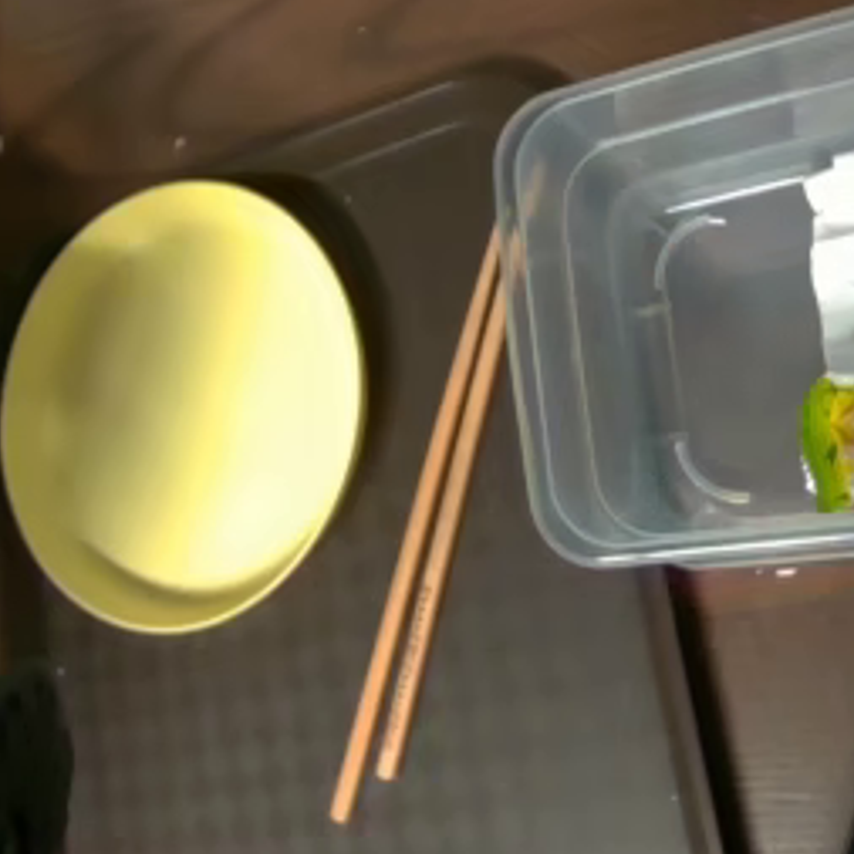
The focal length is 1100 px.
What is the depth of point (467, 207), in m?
0.427
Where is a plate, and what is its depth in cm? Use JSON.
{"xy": [180, 427], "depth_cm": 46.8}
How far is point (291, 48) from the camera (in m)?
0.477
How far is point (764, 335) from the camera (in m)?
0.369
